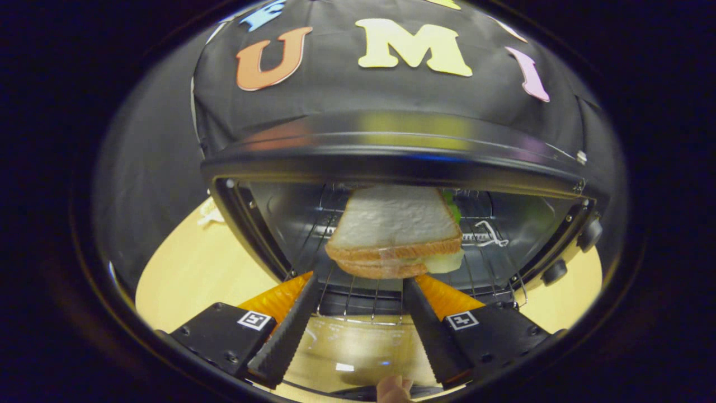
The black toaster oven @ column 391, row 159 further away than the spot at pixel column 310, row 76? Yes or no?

no

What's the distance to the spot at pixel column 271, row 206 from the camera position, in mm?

approx. 124 millimetres

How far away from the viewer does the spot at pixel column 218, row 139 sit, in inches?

approx. 19.5 inches

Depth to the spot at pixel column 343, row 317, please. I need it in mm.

approx. 159 millimetres

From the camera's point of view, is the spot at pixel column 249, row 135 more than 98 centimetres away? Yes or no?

no

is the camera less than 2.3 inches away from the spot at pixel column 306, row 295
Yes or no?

no

